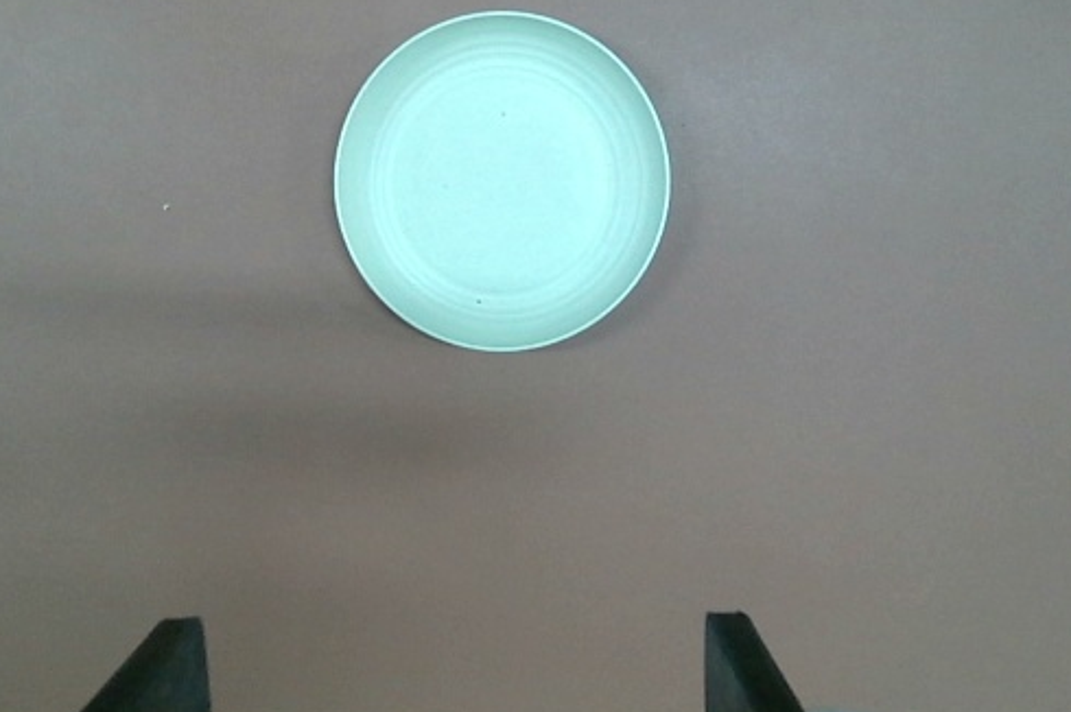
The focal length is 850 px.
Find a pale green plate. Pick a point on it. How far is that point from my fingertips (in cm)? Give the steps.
Where the fingertips would meet: at (456, 632), depth ~ 16.4 cm
Pale green plate: at (503, 182), depth ~ 58.0 cm
Ahead = object depth - fingertip depth = 58.0 - 16.4 = 41.6 cm
Right of the fingertips ~ 0.5 cm
Down from the fingertips ~ -15.7 cm
Total distance = sqrt(ahead**2 + right**2 + down**2) = sqrt(41.6**2 + 0.5**2 + (-15.7)**2) = 44.5 cm
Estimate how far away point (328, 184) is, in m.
0.590
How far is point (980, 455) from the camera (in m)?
0.595
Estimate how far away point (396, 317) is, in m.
0.602
